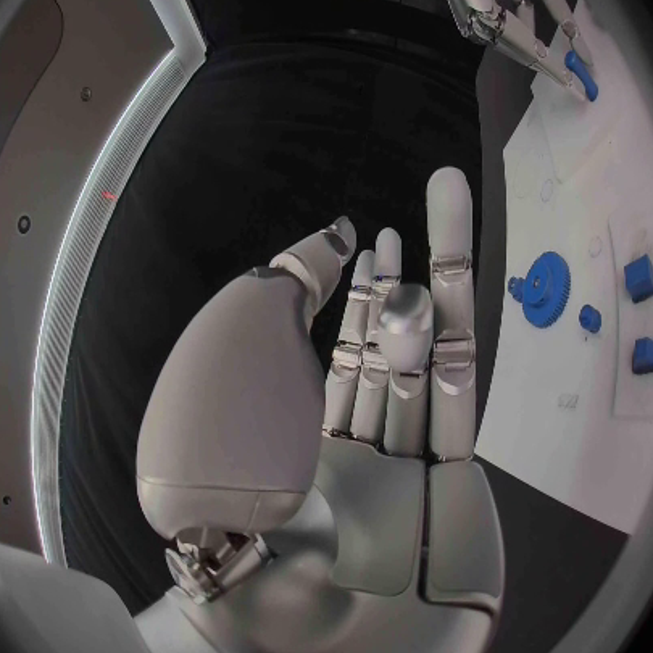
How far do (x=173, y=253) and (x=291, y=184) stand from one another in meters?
0.479

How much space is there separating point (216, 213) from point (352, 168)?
469mm

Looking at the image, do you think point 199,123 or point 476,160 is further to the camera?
point 199,123

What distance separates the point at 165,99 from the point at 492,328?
1.829 meters

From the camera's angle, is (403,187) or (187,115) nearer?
(403,187)

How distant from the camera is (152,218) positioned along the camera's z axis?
0.718 m

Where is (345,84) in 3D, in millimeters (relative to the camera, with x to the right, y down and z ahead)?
(94, -758, 650)

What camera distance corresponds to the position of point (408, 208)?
0.556 m

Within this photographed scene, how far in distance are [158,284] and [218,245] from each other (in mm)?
286

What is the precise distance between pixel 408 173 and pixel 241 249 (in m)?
0.540

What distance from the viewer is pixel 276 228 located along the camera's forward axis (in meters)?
0.604

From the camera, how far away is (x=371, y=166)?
0.584m

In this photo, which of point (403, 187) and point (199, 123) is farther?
point (199, 123)

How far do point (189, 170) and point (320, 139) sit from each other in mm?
576

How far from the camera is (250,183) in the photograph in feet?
2.119

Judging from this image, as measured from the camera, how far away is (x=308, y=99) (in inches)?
26.25

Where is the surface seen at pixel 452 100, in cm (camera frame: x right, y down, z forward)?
(49.4, -66.2, 57.0)

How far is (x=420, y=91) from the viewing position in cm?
59.6

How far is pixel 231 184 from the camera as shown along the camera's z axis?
0.659 meters

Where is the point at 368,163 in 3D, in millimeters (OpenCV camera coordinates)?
(135, -395, 588)

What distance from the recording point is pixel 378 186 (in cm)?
57.4
